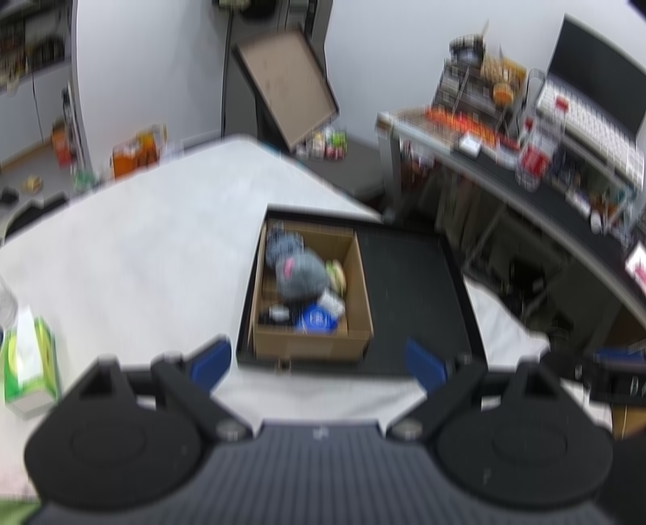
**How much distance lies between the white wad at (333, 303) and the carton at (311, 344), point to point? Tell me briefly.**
About 10.5 cm.

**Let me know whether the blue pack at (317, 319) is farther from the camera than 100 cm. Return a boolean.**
false

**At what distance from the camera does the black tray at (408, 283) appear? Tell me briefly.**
The camera is 58.6 cm from the black tray at (408, 283).

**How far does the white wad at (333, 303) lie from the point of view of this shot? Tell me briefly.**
The depth is 46.9 cm.

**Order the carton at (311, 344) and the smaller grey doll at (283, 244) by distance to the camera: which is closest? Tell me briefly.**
Going with the carton.

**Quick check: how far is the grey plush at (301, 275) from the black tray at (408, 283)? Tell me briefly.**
It's about 25.4 cm.

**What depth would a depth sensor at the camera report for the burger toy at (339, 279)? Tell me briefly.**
About 49.0 cm.

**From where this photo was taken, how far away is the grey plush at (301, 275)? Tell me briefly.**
Approximately 43.7 cm.

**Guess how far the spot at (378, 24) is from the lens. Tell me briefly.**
Depth: 86.9 cm.

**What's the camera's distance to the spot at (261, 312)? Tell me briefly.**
I'd estimate 47.7 cm.

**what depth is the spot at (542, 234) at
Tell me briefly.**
Looks like 73.3 cm.

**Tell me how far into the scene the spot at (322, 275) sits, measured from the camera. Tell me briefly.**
Depth: 46.1 cm.

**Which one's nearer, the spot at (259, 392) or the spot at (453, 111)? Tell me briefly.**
It's the spot at (259, 392).

